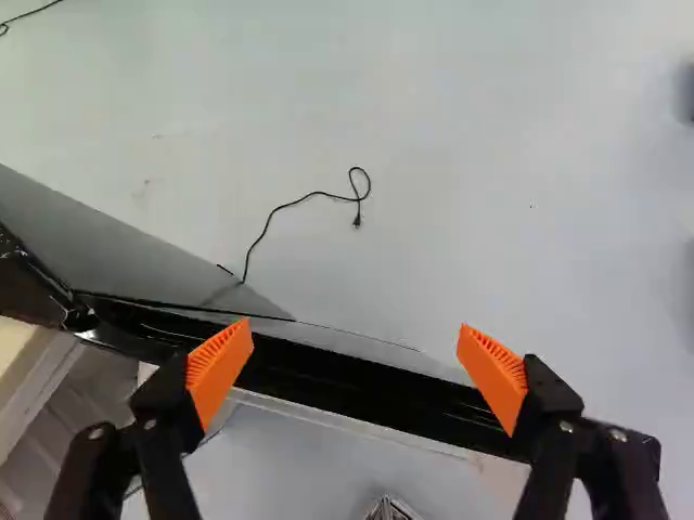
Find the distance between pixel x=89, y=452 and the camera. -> Approximately 3.5 in
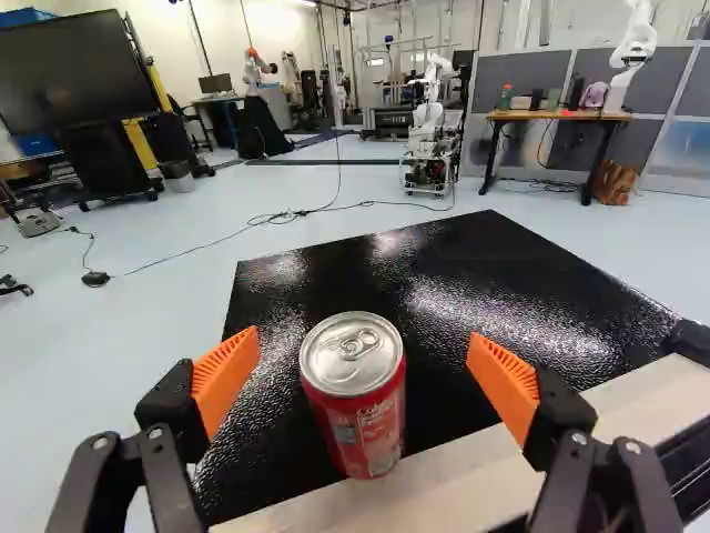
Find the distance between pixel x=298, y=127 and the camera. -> Approximately 284.2 in
